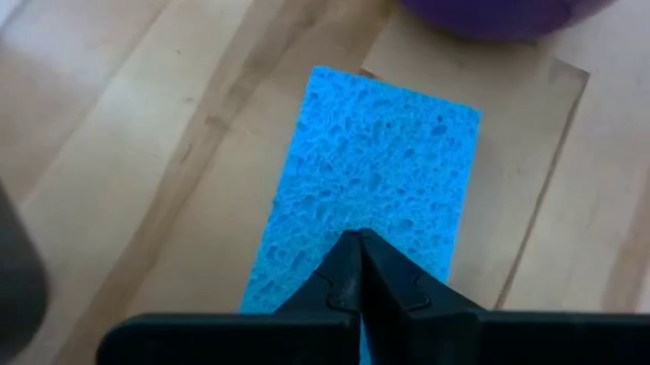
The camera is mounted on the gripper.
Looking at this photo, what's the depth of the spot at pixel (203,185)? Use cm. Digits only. 12.3
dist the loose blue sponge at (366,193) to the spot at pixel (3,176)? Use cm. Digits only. 13.4
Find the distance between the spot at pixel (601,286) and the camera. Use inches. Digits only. 4.6
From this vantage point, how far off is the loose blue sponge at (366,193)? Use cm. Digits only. 10.3
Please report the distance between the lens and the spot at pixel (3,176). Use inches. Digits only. 4.8
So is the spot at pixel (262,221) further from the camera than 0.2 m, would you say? no
